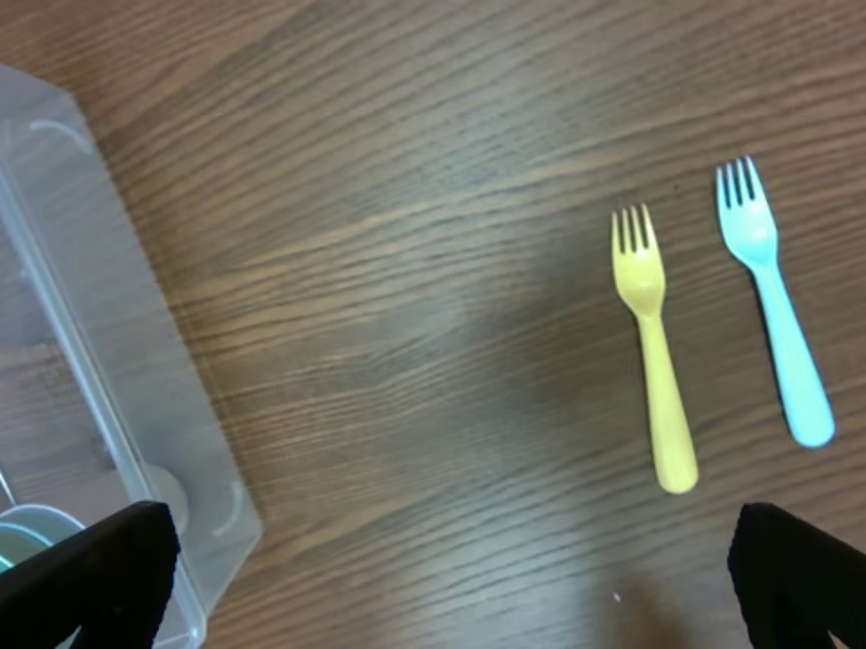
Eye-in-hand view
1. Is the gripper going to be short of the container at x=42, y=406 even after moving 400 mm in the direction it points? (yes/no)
no
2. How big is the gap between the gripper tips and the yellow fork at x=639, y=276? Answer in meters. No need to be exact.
0.25 m
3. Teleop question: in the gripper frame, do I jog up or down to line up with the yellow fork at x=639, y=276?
down
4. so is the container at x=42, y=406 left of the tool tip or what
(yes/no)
yes
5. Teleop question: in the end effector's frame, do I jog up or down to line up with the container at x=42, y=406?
down
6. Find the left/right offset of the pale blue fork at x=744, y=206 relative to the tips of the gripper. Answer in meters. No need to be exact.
right: 0.15 m
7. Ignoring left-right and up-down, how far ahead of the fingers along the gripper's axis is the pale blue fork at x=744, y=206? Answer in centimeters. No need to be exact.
22 cm
